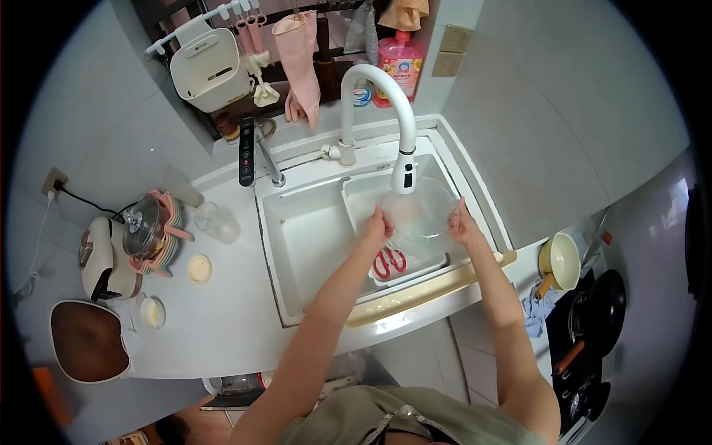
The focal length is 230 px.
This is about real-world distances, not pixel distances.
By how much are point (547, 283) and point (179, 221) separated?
3.448 feet

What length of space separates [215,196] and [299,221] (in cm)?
31.7

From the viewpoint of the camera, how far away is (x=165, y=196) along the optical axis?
1.651 ft

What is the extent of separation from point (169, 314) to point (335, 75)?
0.839 metres

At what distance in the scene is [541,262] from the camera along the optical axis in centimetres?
56.8

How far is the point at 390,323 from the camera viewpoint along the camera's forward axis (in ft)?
1.760

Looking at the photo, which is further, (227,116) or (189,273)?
(189,273)

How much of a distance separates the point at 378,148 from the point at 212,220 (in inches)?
21.11

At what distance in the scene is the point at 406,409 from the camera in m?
0.229

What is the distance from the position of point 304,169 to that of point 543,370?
1038 mm

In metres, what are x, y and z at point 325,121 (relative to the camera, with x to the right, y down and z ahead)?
(-0.087, -0.345, 0.604)

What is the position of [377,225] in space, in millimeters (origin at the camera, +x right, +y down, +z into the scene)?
(50, -30, 518)

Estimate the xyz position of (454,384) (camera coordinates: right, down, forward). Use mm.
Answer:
(620, 915, 1122)

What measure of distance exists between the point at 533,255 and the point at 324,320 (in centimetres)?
66.4

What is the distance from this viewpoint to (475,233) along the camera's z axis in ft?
1.537

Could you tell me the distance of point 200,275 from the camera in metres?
0.526

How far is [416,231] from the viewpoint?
68.9 cm

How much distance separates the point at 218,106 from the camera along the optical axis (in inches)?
15.49

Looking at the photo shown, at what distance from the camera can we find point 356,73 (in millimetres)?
330
